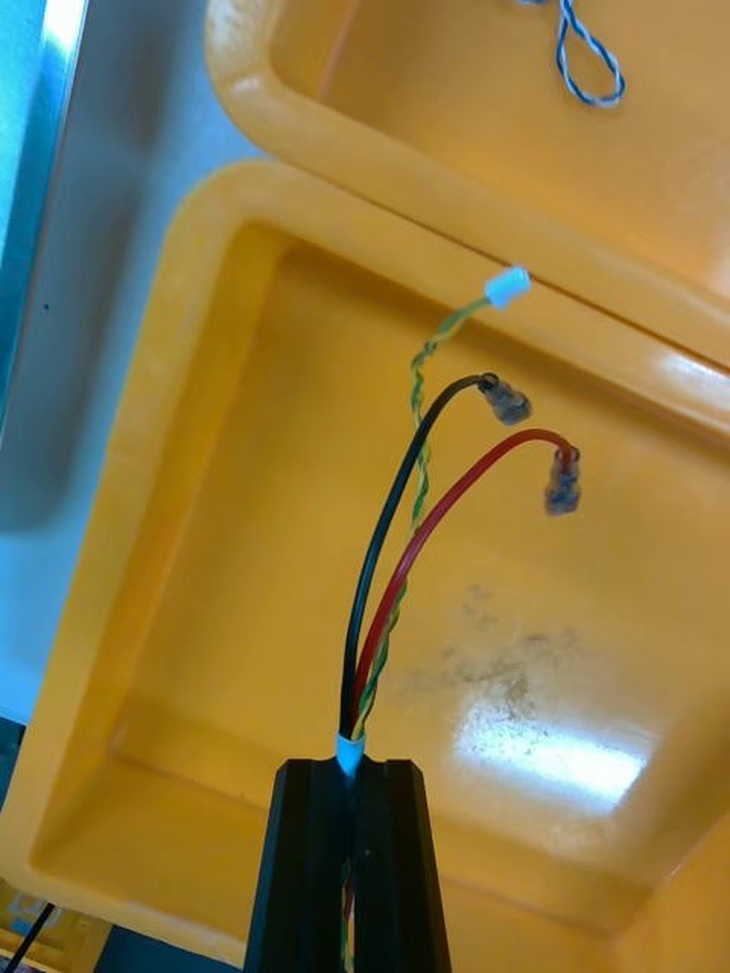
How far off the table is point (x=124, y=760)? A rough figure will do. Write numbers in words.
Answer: zero inches
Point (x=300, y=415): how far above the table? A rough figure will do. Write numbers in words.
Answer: zero inches
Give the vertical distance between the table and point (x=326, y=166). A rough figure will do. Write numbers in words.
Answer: three inches
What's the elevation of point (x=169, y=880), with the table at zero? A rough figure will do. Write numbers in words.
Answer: two inches
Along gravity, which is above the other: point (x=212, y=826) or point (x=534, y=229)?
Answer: point (x=534, y=229)
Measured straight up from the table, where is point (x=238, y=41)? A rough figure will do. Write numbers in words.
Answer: three inches
